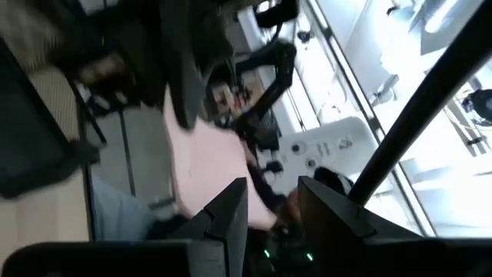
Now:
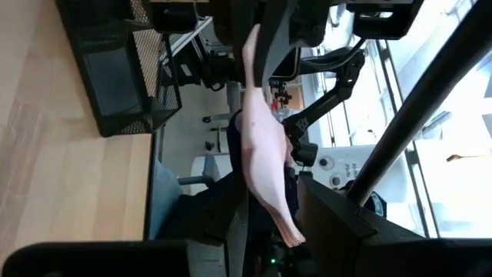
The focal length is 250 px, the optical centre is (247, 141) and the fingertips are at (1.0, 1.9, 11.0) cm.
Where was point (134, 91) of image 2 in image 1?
[50, 141]
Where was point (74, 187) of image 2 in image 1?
out of view
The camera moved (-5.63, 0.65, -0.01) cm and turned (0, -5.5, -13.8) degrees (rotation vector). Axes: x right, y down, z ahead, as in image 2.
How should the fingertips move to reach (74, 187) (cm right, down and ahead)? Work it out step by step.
In image 1: out of view, so can't triangulate
Depth ≈ 20.8 cm
Right of the camera ≈ -14.6 cm
Down from the camera ≈ 3.9 cm
From the fingertips = (right, down, depth) - fingertips = (-14.6, 3.9, 20.8) - (1.0, 1.9, 11.0) = (-15.6, 2.0, 9.8) cm
Between the fingers? no
